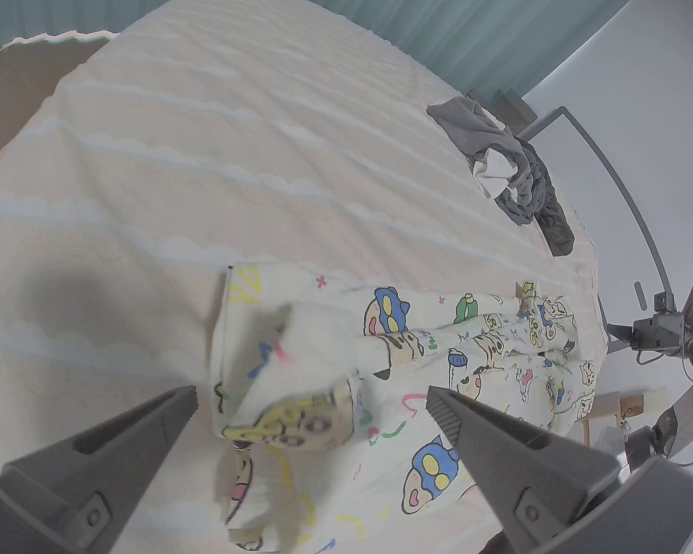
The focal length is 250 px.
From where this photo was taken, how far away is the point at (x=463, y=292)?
It's roughly 26.8 centimeters from the lens.
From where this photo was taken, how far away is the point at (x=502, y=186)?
It's roughly 48.2 centimeters from the lens.
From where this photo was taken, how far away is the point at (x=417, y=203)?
It's roughly 29.1 centimeters from the lens.
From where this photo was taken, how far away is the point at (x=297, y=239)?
It's roughly 17.8 centimeters from the lens.
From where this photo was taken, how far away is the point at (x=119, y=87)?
It's roughly 13.5 centimeters from the lens.
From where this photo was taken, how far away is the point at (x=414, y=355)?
It's roughly 15.2 centimeters from the lens.
